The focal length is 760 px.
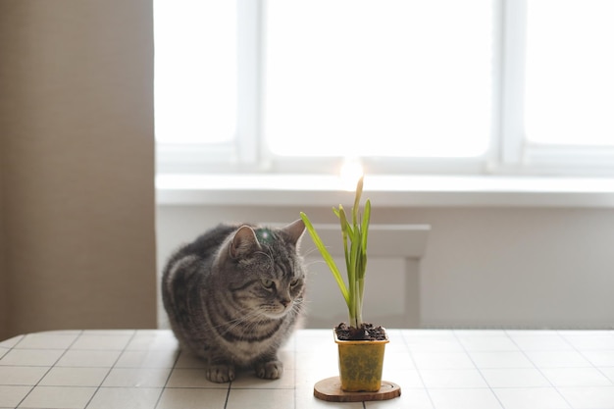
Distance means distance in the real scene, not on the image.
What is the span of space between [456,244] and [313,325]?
0.51 metres

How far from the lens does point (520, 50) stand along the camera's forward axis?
2.63 metres

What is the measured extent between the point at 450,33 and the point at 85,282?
1.51 meters

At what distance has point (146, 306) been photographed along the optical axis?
6.64 ft

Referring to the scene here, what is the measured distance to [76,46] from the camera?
1952mm

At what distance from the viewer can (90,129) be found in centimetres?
197

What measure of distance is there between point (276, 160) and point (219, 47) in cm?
44

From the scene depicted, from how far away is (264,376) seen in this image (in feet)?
4.19

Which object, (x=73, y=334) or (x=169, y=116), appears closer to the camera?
(x=73, y=334)

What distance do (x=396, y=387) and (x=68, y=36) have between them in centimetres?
128

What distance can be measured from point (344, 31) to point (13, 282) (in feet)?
4.52

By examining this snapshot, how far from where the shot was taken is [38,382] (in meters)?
1.24

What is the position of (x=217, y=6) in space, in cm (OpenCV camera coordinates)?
(-31, -68, 261)

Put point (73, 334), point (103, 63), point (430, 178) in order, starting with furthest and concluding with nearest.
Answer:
point (430, 178)
point (103, 63)
point (73, 334)

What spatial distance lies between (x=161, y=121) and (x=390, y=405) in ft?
5.70

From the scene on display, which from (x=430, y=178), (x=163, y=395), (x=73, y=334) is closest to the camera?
(x=163, y=395)

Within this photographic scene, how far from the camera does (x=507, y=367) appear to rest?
1331 mm

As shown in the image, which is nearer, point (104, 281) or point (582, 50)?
point (104, 281)

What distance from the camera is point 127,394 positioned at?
1.20 meters

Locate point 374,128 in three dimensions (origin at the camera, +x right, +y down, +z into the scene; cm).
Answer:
(24, -27, 269)

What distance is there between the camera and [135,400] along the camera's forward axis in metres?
1.17

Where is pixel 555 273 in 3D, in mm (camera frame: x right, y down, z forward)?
(774, 214, 2359)

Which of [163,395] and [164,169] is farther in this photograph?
[164,169]
